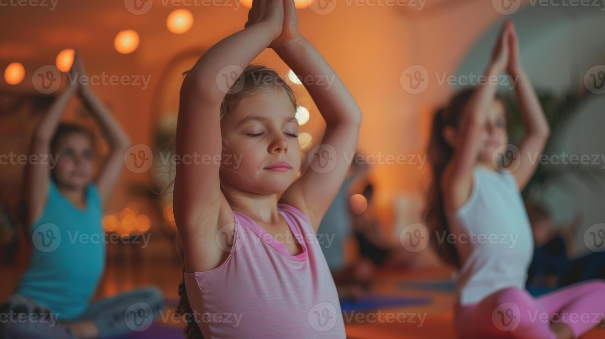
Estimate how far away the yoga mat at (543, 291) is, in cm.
248.6
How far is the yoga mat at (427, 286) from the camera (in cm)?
289.5
